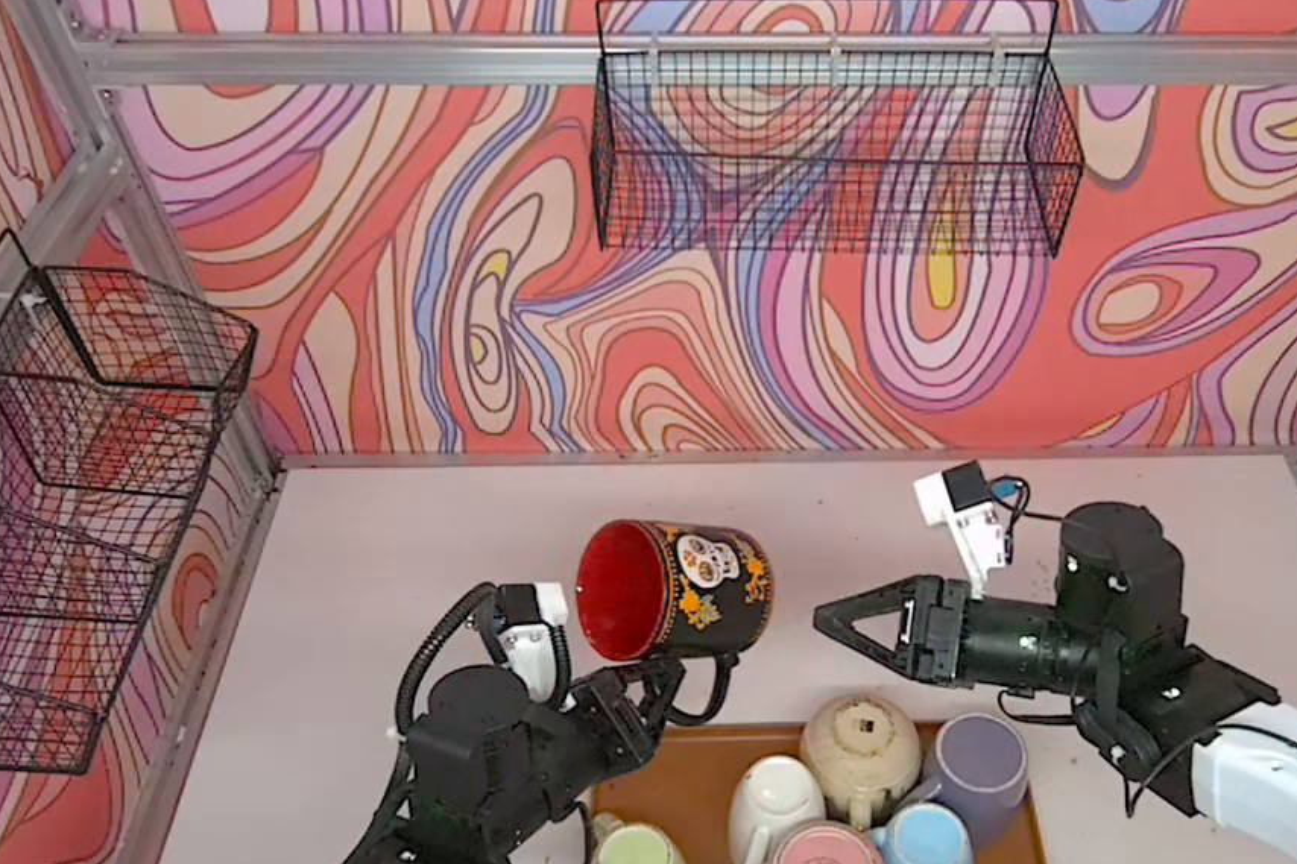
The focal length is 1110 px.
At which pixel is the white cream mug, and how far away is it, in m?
(766, 799), 0.853 m
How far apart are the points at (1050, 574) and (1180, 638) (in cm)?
48.2
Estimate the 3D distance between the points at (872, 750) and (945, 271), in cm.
49.4
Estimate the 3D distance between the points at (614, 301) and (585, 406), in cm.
14.3
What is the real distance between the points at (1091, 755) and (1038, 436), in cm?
41.9
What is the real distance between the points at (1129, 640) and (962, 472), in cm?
16.3
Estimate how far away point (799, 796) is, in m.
0.859
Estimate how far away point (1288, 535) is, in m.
1.185
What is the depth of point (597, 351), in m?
1.168
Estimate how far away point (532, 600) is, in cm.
74.8
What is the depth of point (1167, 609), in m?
0.634
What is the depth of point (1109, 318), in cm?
114.5
